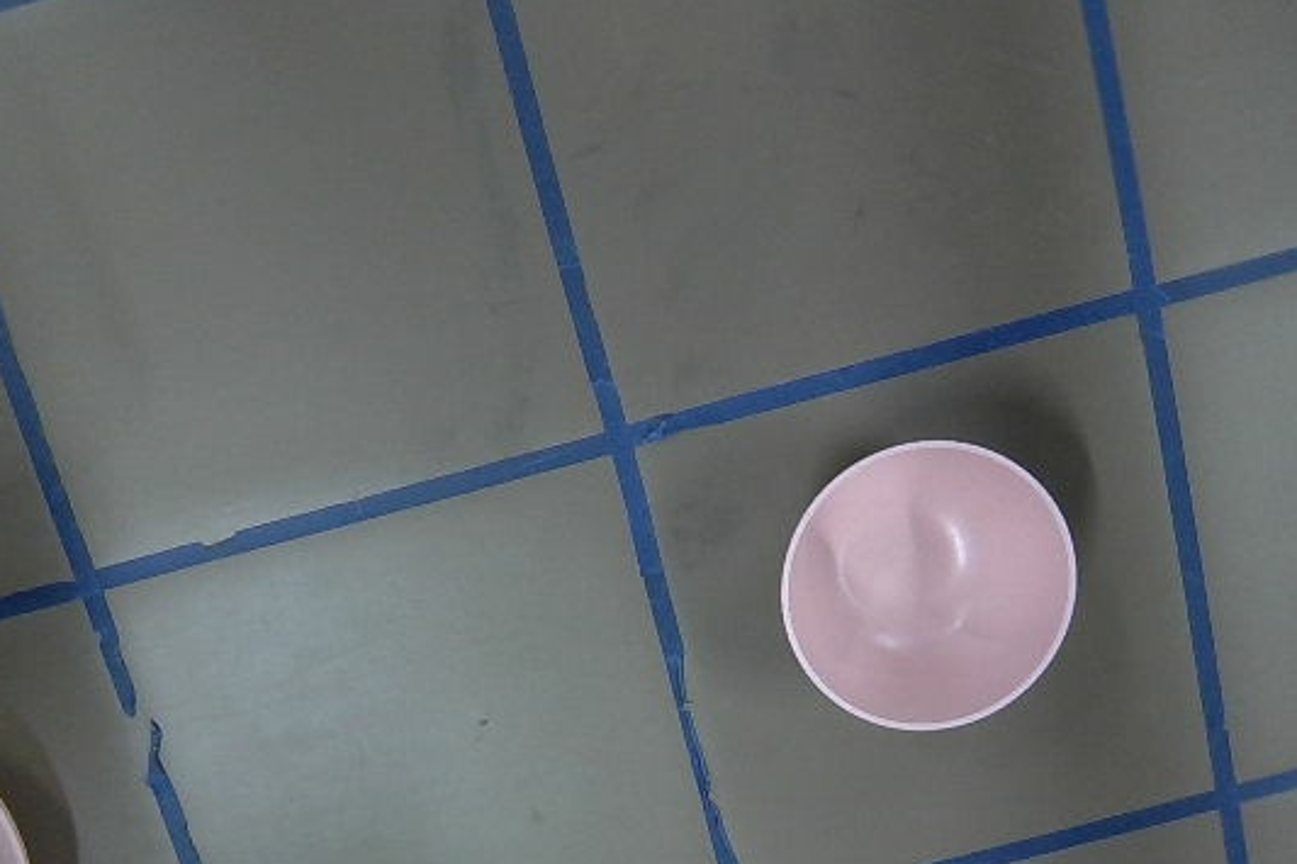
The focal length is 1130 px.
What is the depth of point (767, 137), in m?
0.473
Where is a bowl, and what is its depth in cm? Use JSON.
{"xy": [928, 580], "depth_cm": 50.8}
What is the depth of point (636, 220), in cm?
47.8
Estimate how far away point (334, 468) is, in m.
0.495
